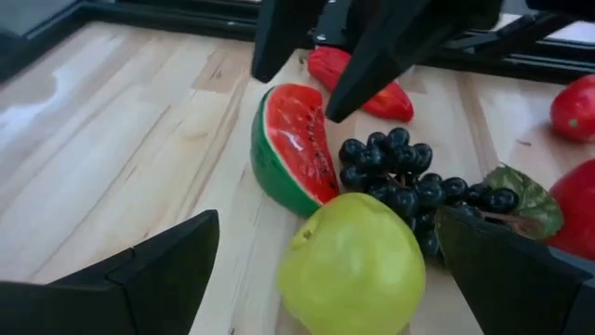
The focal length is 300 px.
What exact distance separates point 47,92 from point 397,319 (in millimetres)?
371

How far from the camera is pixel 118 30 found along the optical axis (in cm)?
38.5

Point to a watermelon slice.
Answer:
(290, 147)

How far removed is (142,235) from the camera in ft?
0.682

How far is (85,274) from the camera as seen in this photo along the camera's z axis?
6.1cm

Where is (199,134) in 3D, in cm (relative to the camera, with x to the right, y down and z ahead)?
(-9.1, -3.3, 27.2)

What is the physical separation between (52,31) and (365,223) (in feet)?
1.422

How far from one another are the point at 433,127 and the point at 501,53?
0.484 feet

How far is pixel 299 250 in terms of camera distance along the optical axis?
149 millimetres

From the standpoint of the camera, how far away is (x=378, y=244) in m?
0.134

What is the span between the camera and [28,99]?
0.292m

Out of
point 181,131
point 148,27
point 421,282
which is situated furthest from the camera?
point 148,27

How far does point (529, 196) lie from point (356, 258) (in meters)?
0.142

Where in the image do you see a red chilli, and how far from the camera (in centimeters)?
(388, 101), 28.4 centimeters

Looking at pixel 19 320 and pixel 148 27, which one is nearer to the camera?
pixel 19 320

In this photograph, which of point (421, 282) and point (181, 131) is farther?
point (181, 131)

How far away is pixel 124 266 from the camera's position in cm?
6.5

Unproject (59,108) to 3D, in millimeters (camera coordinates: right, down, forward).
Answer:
(-233, -60, 287)

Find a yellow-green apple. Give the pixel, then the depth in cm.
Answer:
[353, 265], 13.1 cm

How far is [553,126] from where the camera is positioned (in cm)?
29.0
